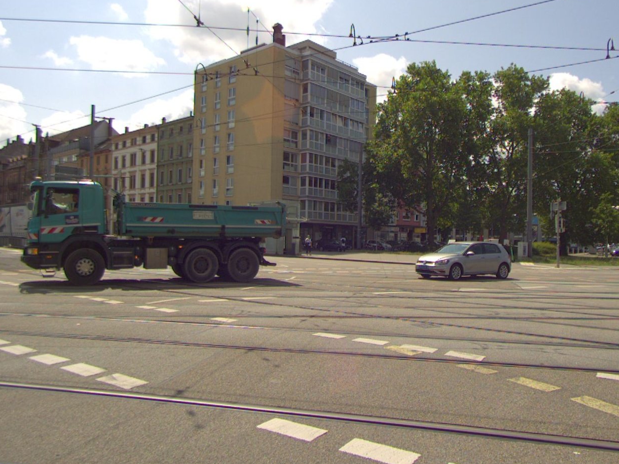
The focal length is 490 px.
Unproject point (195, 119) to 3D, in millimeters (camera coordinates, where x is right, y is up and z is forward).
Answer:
(-15153, 14408, 66173)

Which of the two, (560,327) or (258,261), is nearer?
(560,327)

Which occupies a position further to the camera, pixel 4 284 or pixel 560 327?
pixel 4 284

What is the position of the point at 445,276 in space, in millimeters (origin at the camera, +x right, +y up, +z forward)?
(4842, -1533, 17462)

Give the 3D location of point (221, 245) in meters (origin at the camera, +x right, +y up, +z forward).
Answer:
(-2.92, -0.44, 16.53)

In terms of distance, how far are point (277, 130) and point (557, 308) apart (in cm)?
4969

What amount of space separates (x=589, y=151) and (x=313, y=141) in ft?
98.3

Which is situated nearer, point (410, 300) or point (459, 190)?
point (410, 300)

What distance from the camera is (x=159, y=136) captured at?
238 feet

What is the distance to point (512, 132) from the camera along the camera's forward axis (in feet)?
186

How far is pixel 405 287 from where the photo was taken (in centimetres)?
1362

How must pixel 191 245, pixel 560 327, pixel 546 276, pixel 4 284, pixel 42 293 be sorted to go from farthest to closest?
pixel 546 276 → pixel 191 245 → pixel 4 284 → pixel 42 293 → pixel 560 327

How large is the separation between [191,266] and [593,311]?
40.3 ft

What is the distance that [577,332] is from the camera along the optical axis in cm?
749

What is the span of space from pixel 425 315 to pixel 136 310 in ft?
17.4

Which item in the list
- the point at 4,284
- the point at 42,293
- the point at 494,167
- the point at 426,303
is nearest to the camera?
the point at 426,303

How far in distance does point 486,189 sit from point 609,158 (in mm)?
12758

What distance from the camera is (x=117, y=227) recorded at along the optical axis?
14.6 metres

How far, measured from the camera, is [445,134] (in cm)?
4711

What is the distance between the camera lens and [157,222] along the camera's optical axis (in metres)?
14.9

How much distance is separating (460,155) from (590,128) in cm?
1743

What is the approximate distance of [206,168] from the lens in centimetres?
6430

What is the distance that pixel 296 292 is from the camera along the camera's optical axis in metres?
12.5
